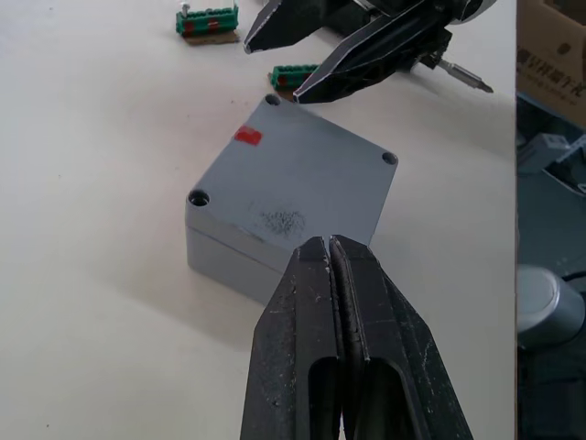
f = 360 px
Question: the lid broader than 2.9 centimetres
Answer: yes

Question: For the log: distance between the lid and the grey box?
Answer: 4.9 centimetres

